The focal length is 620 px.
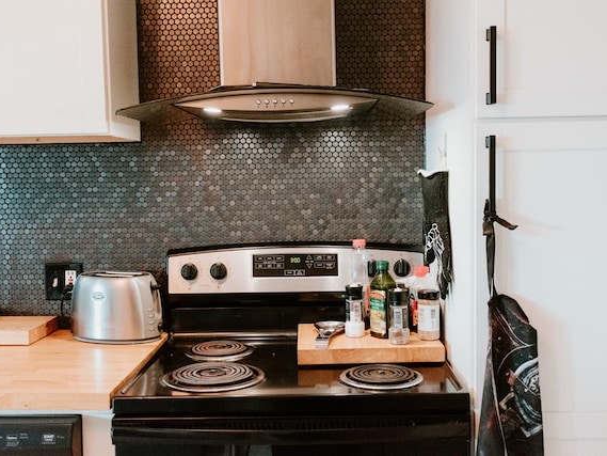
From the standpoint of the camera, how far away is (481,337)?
1466mm

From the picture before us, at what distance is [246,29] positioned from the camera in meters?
1.71

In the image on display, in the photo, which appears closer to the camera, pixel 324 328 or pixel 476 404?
pixel 476 404

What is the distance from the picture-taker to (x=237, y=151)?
203 cm

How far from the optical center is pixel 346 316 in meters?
1.81

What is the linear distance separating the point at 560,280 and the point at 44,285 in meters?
1.59

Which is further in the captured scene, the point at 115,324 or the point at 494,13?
the point at 115,324

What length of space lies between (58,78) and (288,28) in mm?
648

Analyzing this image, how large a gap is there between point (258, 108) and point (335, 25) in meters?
0.50

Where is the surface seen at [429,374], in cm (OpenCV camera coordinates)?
(33, 38, 161)

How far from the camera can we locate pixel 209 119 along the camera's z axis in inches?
78.7

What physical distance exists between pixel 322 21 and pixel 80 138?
797 millimetres

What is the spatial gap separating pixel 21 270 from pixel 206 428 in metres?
1.03

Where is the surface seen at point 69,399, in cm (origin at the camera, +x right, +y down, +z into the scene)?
(-54, 40, 142)

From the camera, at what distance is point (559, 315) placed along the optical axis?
1464mm

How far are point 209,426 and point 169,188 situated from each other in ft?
2.92

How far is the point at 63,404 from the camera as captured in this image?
1.43 m

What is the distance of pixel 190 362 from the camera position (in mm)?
1746

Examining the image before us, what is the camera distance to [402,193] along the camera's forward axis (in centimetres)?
202

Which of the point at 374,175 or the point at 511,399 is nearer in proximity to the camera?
the point at 511,399

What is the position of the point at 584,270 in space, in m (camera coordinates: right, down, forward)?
(0.65, 0.10, 1.46)
